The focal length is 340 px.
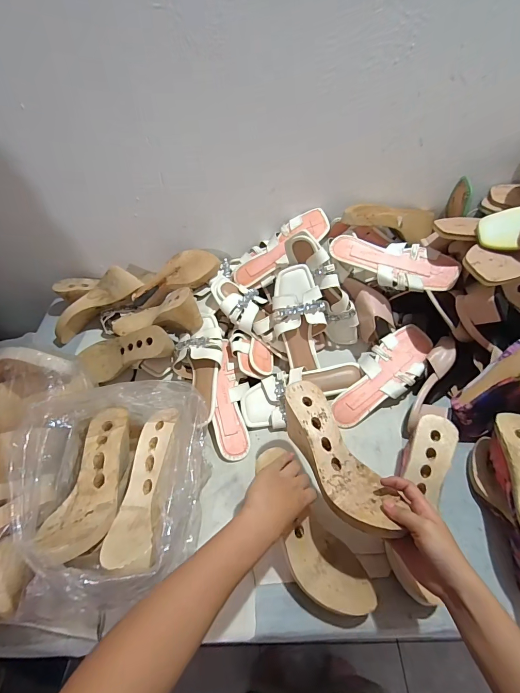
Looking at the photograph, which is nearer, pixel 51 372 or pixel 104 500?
pixel 104 500

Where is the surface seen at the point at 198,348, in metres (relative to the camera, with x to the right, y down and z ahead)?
(-0.118, 0.004, 0.652)

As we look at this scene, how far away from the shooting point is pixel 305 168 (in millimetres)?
697

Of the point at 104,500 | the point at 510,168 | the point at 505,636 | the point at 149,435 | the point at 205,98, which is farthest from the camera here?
the point at 510,168

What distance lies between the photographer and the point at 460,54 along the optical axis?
21.62 inches

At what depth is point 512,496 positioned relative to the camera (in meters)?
0.471

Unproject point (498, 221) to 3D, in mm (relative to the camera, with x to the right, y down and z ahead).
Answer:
(402, -211, 578)

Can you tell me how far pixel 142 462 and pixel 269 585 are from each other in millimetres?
245

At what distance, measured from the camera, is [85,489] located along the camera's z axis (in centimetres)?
47.1

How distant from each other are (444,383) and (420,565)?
0.370 m

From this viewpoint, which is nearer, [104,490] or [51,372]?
[104,490]

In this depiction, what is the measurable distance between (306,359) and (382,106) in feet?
1.541

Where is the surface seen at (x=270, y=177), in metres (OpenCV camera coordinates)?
(0.021, -0.349, 0.707)

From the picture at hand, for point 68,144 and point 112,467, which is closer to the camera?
point 112,467

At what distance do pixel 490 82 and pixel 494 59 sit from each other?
1.24 inches

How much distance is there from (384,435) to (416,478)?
0.104m

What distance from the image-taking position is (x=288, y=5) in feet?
1.732

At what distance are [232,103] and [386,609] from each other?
0.832 metres

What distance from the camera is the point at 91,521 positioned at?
1.404 feet

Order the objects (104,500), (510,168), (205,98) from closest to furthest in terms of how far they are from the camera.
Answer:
(104,500)
(205,98)
(510,168)

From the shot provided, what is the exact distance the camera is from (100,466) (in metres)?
0.493

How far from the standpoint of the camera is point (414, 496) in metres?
0.424

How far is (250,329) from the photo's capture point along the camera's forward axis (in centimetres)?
68.5
